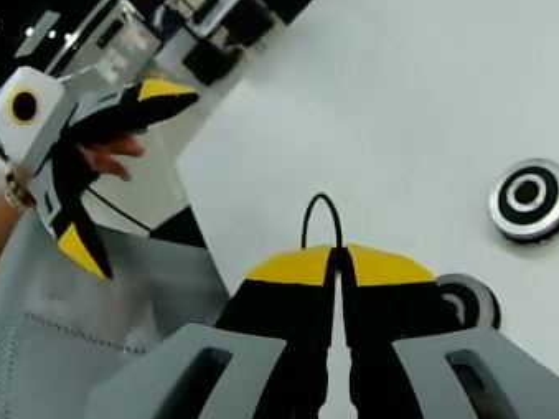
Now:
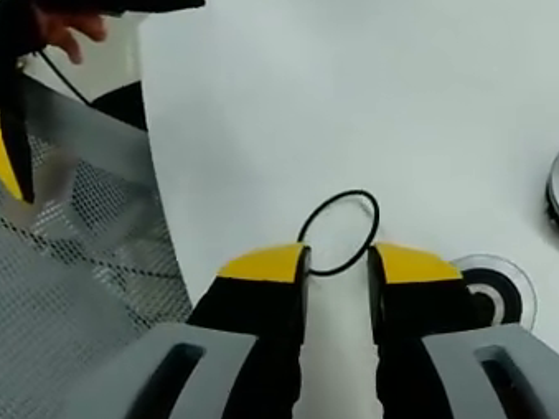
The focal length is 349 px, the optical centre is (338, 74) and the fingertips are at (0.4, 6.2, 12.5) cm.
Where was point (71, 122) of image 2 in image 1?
[142, 253]
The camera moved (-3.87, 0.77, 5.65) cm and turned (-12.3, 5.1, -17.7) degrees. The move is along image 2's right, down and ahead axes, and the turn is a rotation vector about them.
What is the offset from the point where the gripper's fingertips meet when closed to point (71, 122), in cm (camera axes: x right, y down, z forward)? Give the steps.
Same point in image 1: (142, 253)
Lens distortion: too large to triangulate
Depth ≈ 20.9 cm
Right of the camera ≈ -20.6 cm
Down from the camera ≈ 3.7 cm
Offset = (right, down, depth) - fingertips = (-20.6, 3.7, 20.9) - (0.4, 6.2, 12.5) = (-21.0, -2.5, 8.4) cm
Would the fingertips close on that exact spot? no
